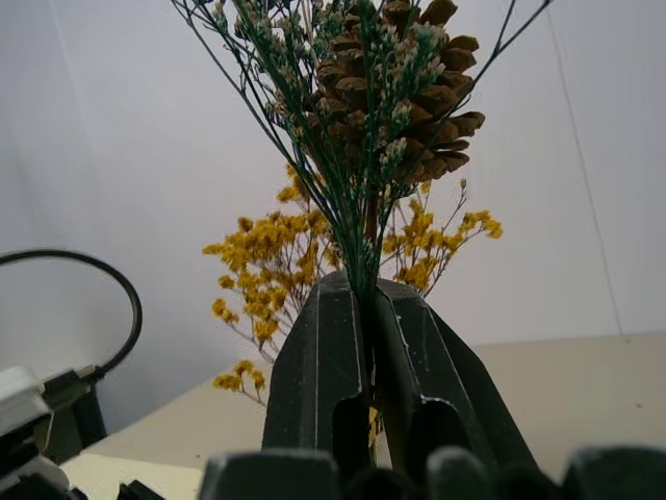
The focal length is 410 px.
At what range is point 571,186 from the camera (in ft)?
1.968

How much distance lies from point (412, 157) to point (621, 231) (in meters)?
0.634

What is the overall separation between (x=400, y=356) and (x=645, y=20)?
682 mm

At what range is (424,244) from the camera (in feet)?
1.018

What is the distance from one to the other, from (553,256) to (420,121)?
2.070 feet

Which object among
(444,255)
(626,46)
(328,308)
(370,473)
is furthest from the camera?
(626,46)

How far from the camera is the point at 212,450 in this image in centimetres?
58.0

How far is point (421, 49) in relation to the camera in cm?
8.4

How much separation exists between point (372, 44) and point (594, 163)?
2.049 feet

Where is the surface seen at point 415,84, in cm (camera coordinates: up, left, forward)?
(3.5, -1.9, 8.7)

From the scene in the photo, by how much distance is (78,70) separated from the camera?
3.273 feet

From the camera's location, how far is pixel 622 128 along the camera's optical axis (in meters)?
0.557

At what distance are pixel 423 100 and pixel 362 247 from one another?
0.036 meters

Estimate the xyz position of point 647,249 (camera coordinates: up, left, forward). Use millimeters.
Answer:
(0, -449, 569)

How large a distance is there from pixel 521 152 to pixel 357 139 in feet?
2.033

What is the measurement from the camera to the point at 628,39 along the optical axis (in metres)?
0.535

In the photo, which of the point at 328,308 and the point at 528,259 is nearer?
the point at 328,308

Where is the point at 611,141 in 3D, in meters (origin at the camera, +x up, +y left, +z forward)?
(0.152, -0.396, 0.566)

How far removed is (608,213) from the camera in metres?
0.584

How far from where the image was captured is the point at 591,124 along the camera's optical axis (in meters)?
0.574

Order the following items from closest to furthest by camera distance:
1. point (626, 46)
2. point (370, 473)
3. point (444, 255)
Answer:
point (370, 473)
point (444, 255)
point (626, 46)

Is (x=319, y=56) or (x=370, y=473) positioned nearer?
(x=370, y=473)

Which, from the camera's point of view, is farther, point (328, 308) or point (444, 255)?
point (444, 255)
